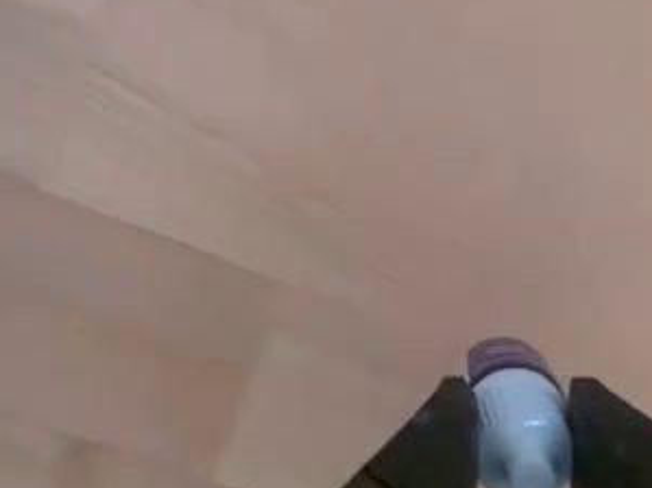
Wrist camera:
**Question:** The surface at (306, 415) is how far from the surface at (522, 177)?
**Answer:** 0.071 metres

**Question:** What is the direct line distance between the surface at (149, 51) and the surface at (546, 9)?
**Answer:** 0.082 metres

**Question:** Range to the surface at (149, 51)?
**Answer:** 0.153 metres

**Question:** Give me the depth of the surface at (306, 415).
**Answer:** 0.157 metres

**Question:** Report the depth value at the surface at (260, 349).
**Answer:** 0.157 metres

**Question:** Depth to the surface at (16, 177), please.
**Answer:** 0.156 metres

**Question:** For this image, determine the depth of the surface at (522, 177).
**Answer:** 0.151 metres

